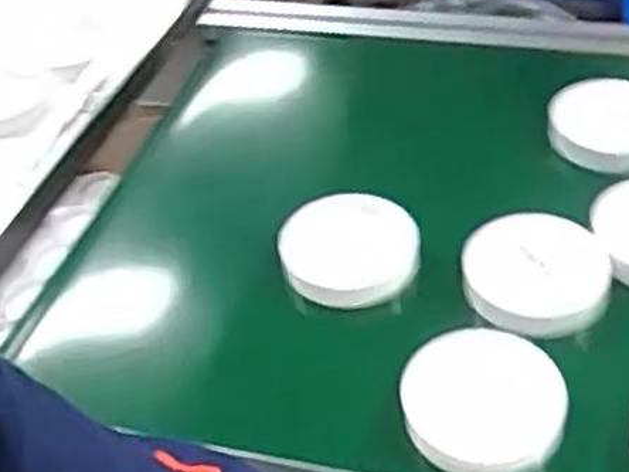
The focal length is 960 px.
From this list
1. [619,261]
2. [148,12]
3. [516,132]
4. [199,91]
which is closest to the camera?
[619,261]

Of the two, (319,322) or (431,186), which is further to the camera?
(319,322)

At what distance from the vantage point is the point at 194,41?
2.701ft

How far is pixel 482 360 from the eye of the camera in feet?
1.585

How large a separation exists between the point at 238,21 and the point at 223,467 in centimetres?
60.7

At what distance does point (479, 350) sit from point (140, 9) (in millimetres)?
738

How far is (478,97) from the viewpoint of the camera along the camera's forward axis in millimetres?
756

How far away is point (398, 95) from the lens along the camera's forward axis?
78.4 centimetres

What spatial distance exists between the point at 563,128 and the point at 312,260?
192mm

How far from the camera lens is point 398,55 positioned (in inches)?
30.41

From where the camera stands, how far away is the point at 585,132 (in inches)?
24.12

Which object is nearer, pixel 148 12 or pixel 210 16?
pixel 210 16

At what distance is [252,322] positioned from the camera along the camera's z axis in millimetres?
916

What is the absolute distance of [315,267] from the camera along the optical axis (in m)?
0.557

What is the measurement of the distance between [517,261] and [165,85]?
0.423 m

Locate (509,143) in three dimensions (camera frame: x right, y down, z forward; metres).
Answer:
(0.156, -0.074, 0.762)

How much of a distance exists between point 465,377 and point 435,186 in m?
0.344

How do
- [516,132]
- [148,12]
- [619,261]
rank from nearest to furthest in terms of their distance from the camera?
[619,261] → [516,132] → [148,12]

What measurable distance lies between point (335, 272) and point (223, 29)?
1.112 feet

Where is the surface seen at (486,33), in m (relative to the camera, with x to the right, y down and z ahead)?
(0.137, -0.162, 0.758)

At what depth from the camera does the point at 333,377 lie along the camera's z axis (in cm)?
90.1

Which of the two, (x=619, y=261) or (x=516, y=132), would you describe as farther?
(x=516, y=132)

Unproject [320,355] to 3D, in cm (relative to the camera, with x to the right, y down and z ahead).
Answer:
(0.6, 11.2, 90.5)
